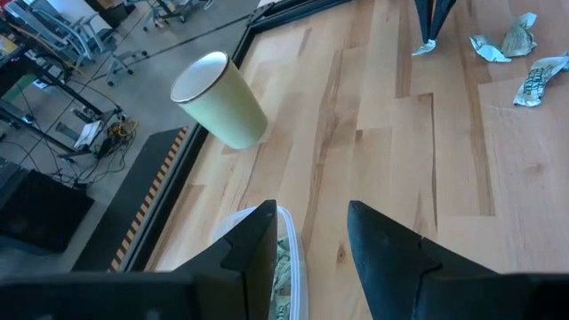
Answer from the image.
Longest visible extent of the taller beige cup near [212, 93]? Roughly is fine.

14 centimetres or so.

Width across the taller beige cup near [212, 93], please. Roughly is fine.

8 centimetres, roughly.

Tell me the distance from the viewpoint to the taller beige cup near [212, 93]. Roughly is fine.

Around 36 centimetres.

